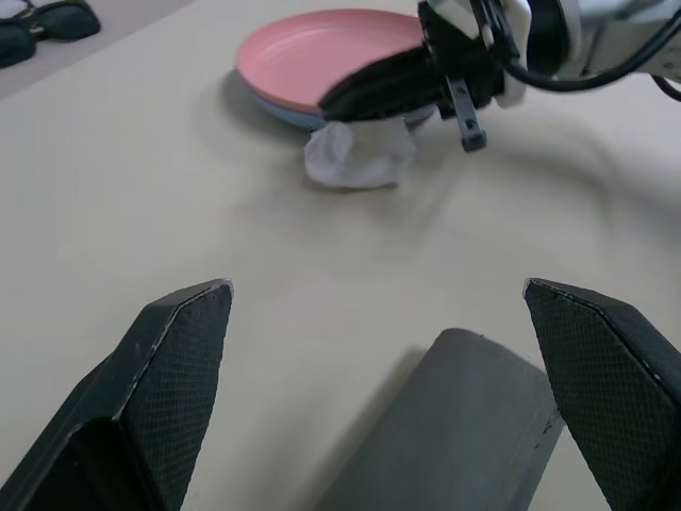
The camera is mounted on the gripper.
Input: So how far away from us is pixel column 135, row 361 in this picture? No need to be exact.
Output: About 64 millimetres from the camera.
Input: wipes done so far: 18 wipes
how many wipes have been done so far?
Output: 18 wipes
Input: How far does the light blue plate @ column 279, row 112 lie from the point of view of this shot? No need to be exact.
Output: Looks like 328 millimetres.
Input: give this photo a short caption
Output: robot grippers over a white table
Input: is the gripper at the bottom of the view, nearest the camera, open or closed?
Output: open
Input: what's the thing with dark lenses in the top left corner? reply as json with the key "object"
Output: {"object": "sunglasses"}
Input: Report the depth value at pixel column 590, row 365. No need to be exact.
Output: The camera is 76 millimetres from pixel column 590, row 365.
